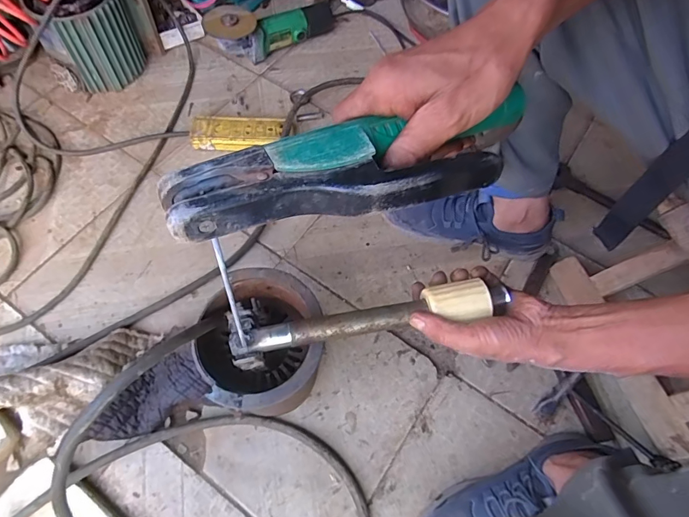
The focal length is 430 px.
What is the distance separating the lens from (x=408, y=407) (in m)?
0.599

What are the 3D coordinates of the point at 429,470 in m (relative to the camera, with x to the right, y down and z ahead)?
(0.109, 0.272, 0.568)

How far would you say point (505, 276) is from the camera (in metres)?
0.697

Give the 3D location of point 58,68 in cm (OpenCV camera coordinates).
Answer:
(-51.1, -33.9, 74.6)

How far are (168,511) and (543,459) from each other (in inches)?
17.58

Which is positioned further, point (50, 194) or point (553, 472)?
point (50, 194)

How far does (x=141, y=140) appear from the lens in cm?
75.2

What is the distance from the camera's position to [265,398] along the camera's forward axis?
0.419 metres

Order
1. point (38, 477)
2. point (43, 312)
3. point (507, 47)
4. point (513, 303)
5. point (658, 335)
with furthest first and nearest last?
1. point (43, 312)
2. point (38, 477)
3. point (513, 303)
4. point (658, 335)
5. point (507, 47)

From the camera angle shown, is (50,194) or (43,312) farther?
(50,194)

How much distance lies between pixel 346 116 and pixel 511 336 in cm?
25.1

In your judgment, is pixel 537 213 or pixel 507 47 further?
pixel 537 213

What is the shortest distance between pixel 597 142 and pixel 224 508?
856 mm

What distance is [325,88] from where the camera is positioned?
80.9cm

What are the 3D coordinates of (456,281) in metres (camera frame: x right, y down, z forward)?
(0.115, 0.024, 0.451)

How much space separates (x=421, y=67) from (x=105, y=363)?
1.721ft

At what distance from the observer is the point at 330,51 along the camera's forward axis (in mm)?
888

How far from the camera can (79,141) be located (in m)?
0.757

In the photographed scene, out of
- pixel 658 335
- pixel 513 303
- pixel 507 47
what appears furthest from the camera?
pixel 513 303

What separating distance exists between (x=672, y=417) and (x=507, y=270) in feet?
0.903

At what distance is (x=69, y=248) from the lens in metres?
0.664

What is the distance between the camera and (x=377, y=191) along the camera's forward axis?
254 mm

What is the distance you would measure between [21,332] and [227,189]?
556 mm
